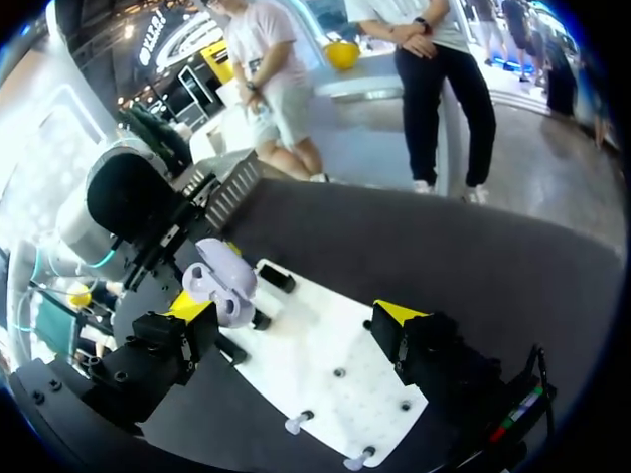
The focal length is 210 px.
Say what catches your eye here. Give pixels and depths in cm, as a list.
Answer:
- earbud case (221,282): 11.8 cm

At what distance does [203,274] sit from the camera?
0.120m

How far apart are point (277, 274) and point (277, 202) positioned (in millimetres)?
182

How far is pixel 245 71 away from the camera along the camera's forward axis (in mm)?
796

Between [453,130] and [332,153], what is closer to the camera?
[453,130]

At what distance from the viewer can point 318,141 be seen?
1.980 m

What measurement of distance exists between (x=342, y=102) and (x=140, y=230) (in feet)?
9.763

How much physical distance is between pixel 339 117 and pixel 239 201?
7.102 feet

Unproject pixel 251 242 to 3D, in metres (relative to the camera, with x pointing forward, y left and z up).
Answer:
(0.373, 0.116, -0.010)

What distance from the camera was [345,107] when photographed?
2291 millimetres

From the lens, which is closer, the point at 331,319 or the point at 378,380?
the point at 378,380

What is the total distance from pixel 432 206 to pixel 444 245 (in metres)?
0.064

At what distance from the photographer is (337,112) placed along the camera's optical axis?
7.468ft

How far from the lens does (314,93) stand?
90.7 centimetres

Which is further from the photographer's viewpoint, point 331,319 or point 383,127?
point 383,127

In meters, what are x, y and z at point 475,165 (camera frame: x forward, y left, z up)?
(0.781, -0.787, 0.336)

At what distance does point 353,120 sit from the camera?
77.97 inches

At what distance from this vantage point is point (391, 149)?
4.817ft
